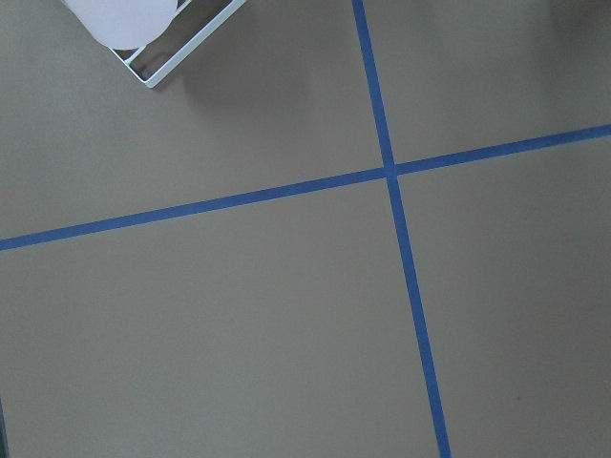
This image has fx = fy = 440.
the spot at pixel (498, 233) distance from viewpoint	15.6 inches
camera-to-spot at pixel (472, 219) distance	15.6 inches
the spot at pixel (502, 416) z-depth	15.4 inches
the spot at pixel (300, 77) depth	16.1 inches
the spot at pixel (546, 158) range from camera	15.5 inches
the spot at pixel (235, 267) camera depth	16.1 inches
